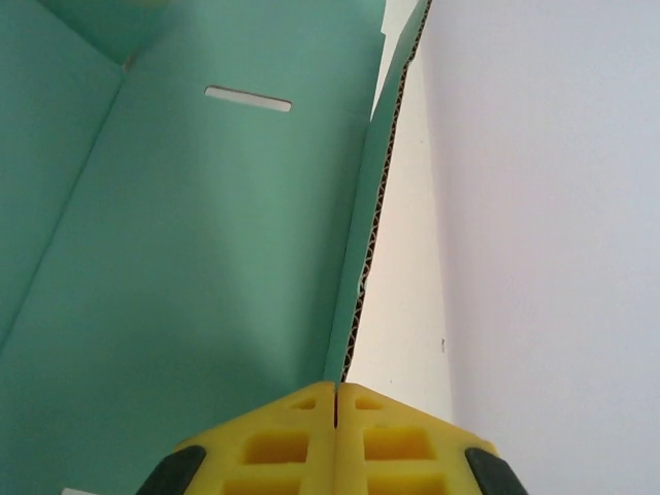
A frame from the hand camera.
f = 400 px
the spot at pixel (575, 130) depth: 48.0 centimetres
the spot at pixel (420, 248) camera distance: 46.8 centimetres
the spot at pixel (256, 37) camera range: 18.0 centimetres
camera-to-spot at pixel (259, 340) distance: 14.3 centimetres
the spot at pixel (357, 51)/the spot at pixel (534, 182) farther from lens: The spot at pixel (534, 182)
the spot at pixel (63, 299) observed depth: 13.5 centimetres
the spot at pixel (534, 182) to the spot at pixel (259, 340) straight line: 48.5 centimetres
